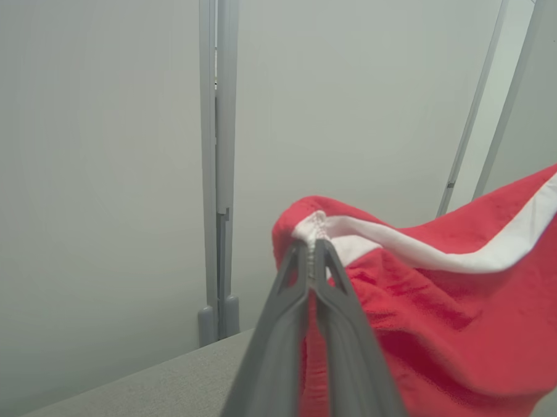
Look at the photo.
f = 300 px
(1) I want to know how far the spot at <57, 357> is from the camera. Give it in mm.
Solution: Depth: 597mm.
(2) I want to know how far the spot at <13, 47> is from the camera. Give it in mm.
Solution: Depth: 435mm.
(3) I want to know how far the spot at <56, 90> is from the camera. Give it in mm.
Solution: Depth: 478mm.
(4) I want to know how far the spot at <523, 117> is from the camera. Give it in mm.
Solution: Depth: 902mm.
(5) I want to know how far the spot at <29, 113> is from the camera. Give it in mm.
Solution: Depth: 469mm.
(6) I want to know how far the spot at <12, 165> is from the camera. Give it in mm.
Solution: Depth: 477mm.
